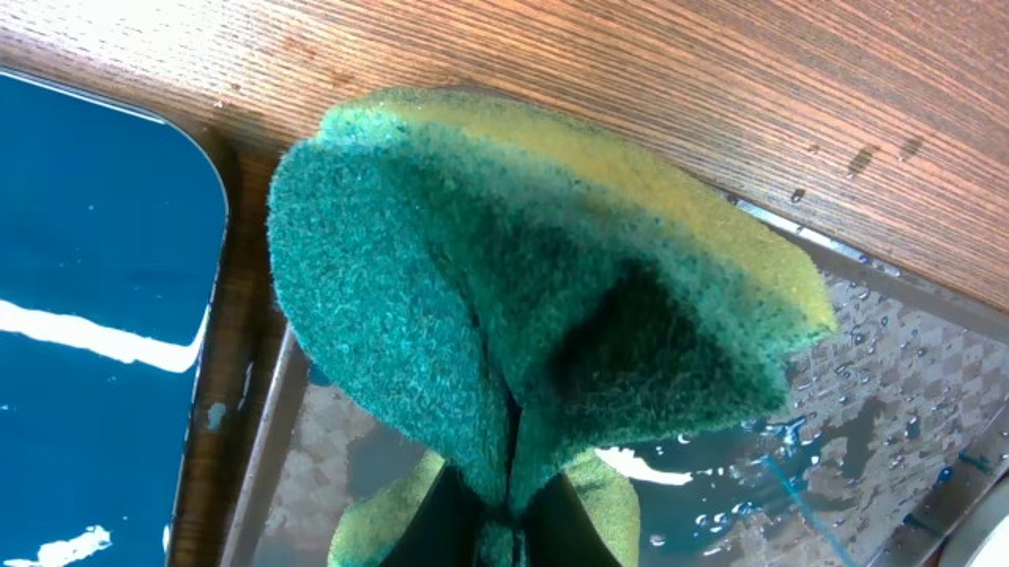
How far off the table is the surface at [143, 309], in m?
Its height is 0.000 meters.
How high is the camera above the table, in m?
It's 0.195 meters up.
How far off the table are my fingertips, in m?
The drop is 0.121 meters.
